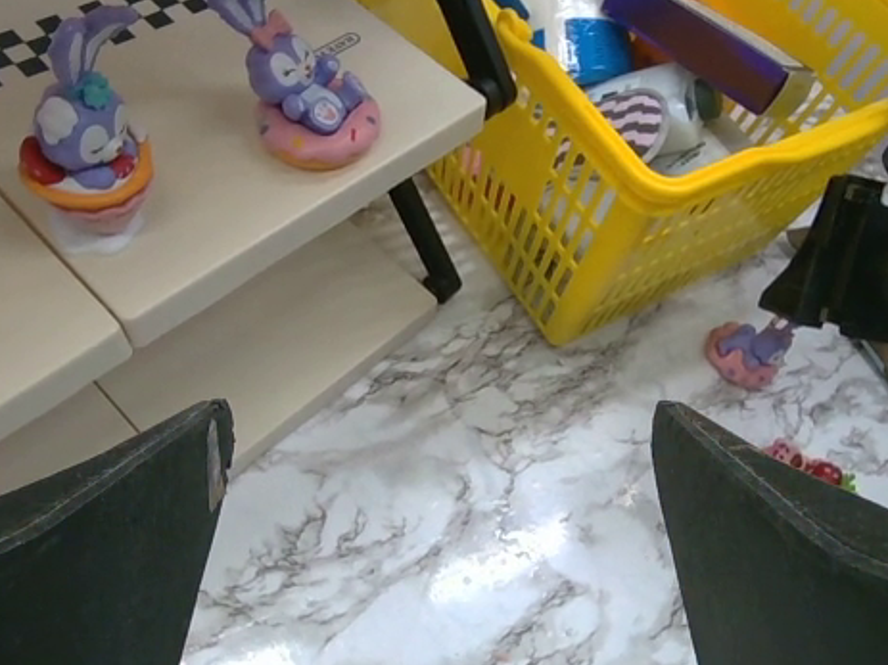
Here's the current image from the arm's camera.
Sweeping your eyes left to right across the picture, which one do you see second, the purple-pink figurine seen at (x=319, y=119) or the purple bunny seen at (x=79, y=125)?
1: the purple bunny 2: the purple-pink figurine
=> 2
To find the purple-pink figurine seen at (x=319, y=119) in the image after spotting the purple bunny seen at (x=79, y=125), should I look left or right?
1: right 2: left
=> 1
